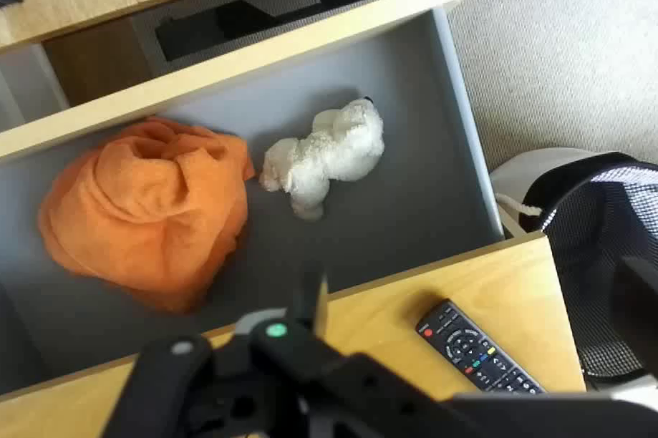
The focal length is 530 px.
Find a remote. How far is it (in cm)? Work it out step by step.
Position in the image: (480, 350)
Edges: (464, 375), (494, 342)
Size in the image = √((494 - 464)² + (375 - 342)²) = 45 px
Real size ≈ 4.7 cm
Distance = focal length × real size / size in the image = 530 × 4.7 / 45 = 55.4 cm
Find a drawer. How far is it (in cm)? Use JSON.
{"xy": [261, 53], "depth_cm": 55.0}
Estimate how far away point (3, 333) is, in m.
0.836
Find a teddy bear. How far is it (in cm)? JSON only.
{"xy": [332, 150], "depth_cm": 67.4}
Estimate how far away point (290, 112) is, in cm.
74.6
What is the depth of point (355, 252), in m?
0.794
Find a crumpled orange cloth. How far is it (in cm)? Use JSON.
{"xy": [151, 212], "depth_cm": 64.4}
